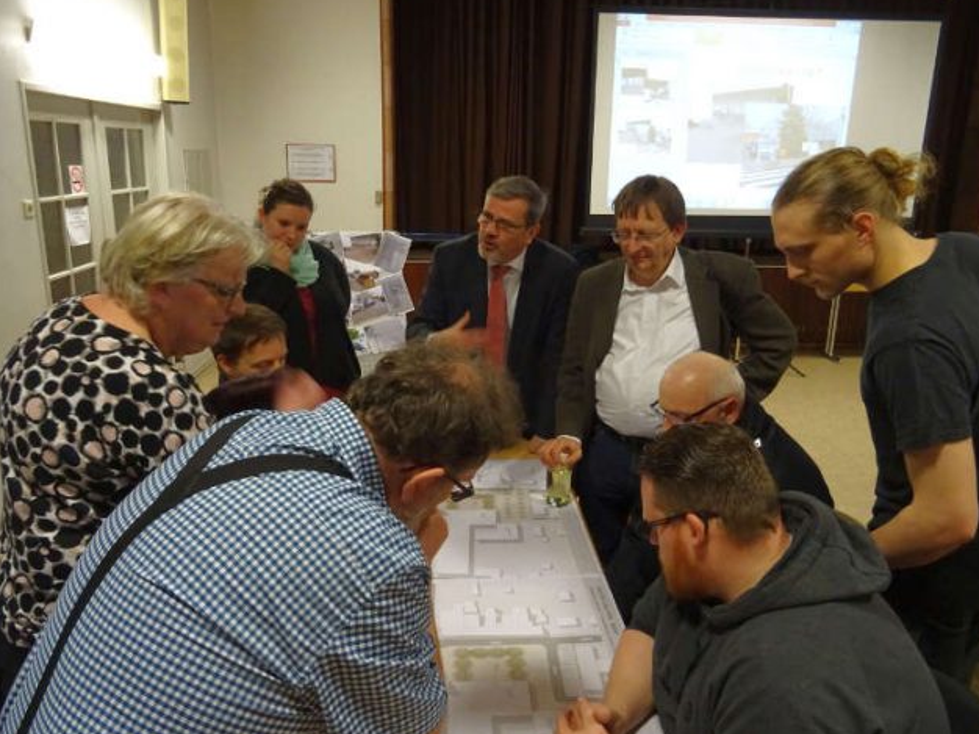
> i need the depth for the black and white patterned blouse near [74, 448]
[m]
Around 1.752 m.
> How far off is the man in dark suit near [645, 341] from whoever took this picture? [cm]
Around 278.8 cm.
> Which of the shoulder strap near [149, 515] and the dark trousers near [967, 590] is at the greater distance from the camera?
The dark trousers.
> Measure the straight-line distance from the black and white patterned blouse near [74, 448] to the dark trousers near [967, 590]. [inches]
Around 65.3 in.
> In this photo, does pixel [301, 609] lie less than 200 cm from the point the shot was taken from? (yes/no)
Yes.
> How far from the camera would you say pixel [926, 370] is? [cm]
Around 182.8 cm.
